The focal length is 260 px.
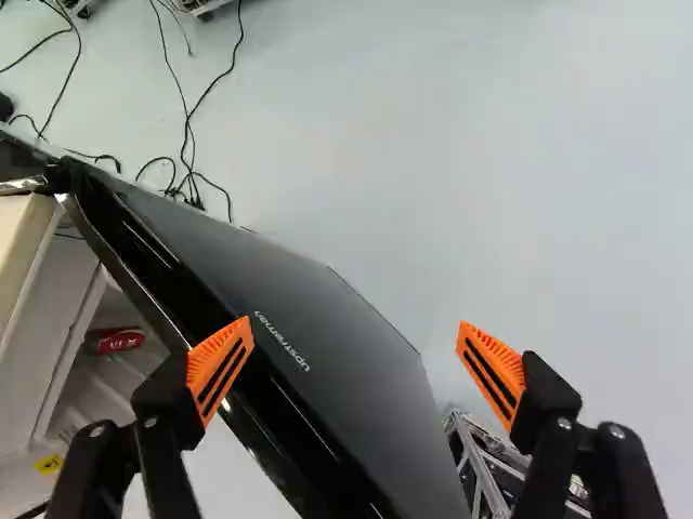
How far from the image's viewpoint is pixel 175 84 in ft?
4.023

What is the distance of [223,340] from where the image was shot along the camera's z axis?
14.8cm

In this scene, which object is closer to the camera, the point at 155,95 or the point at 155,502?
the point at 155,502

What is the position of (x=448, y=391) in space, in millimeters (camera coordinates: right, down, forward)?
(317, 416, 880)

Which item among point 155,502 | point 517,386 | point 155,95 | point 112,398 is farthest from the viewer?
point 155,95

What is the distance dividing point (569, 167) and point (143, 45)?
2.065 meters

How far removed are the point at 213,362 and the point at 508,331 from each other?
3.135 ft

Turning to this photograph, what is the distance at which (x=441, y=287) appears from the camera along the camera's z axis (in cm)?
92.2

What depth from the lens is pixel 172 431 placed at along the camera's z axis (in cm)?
9.9

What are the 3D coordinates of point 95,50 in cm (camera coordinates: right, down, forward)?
(-145.8, -123.8, 136.1)

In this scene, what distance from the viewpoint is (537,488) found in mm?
80

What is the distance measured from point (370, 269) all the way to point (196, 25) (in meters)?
1.511

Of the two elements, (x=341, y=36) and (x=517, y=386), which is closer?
(x=517, y=386)

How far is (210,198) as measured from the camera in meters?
1.128

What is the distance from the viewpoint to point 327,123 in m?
1.066

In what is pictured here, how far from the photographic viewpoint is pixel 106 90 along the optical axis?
4.295 feet

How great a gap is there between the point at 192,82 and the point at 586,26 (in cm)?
167.6

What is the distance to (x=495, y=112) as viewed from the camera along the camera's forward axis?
949mm

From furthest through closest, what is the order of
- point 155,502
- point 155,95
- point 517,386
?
1. point 155,95
2. point 517,386
3. point 155,502

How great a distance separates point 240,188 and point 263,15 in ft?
2.782

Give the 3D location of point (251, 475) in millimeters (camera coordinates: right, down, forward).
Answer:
(-395, 777, 966)

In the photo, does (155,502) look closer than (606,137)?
Yes

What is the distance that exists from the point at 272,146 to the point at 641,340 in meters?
1.510
